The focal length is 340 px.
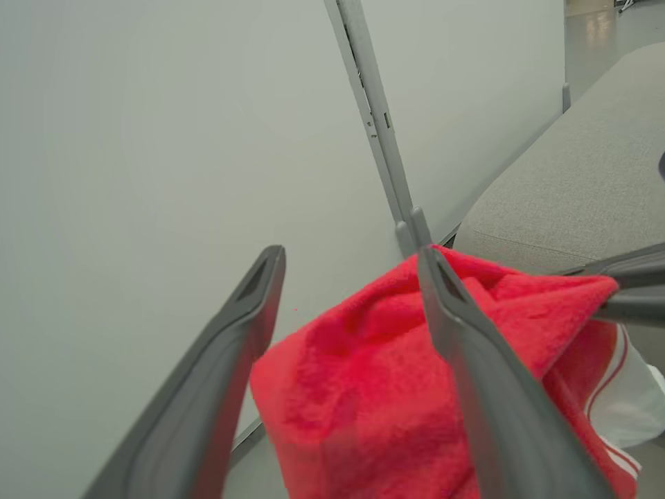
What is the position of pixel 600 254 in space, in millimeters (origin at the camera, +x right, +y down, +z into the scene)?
(369, 7, 448)

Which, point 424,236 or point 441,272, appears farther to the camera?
point 424,236

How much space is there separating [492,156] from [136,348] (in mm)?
1083

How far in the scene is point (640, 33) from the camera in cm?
254.0

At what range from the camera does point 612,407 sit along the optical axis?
0.178 m

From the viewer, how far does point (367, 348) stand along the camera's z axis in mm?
153

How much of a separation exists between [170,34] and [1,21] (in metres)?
0.189

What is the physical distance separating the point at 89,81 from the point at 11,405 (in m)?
0.464

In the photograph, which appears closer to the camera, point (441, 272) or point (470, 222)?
point (441, 272)

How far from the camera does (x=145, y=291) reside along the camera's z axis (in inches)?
21.53

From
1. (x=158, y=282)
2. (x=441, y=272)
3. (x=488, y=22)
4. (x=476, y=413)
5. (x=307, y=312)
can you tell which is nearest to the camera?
(x=476, y=413)

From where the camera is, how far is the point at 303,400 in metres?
0.133

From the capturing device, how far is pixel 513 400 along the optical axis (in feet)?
0.201

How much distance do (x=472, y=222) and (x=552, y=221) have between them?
0.132 metres

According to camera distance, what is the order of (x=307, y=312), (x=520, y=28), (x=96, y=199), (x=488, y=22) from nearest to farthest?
(x=96, y=199)
(x=307, y=312)
(x=488, y=22)
(x=520, y=28)

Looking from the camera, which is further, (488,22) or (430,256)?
(488,22)

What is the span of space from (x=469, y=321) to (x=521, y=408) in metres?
0.022

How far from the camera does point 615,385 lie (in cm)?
17.5

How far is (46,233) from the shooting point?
45.0cm

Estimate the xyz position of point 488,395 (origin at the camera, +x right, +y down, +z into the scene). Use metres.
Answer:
(0.030, 0.028, 0.064)

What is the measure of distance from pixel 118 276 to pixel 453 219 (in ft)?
2.833

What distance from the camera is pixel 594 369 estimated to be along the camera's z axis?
6.53 inches

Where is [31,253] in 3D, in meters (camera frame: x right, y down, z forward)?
(-0.399, 0.005, 0.445)
